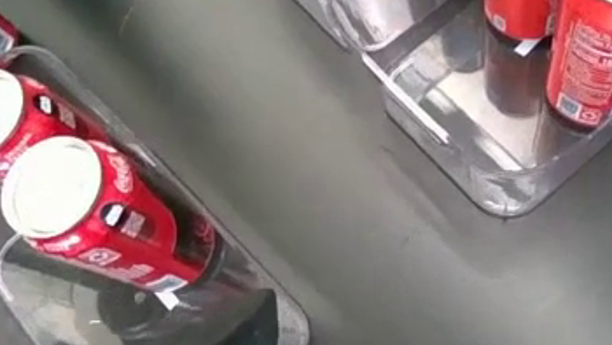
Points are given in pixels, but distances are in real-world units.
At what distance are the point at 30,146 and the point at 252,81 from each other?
17.3 cm

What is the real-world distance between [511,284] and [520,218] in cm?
4.6

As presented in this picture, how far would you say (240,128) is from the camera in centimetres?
45.2

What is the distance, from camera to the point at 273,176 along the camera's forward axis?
0.43 metres

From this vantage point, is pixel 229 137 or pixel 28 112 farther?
pixel 229 137

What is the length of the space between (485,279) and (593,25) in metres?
0.17

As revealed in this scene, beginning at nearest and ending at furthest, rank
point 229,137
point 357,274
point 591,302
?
point 591,302 → point 357,274 → point 229,137

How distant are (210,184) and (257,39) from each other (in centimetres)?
12.7

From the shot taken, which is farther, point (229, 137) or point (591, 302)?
point (229, 137)

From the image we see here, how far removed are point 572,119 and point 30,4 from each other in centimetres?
47.9

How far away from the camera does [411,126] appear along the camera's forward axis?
0.40 meters

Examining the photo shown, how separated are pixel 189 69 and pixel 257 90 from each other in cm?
6.5

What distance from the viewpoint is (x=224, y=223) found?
1.390 ft

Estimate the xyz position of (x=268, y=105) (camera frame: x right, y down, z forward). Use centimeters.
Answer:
(-2.6, -5.0, 45.2)

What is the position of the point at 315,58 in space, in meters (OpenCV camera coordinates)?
(0.010, -0.088, 0.458)

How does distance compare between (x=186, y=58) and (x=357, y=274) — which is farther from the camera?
(x=186, y=58)

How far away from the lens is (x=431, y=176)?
39.0cm

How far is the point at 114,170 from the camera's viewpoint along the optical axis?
318 mm

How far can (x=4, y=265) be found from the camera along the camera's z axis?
46.1cm

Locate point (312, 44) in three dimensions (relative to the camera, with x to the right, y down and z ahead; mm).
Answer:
(7, -100, 464)

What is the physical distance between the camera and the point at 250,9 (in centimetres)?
49.5

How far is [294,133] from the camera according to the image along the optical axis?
43.6 cm

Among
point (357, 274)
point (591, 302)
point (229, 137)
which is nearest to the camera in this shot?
point (591, 302)
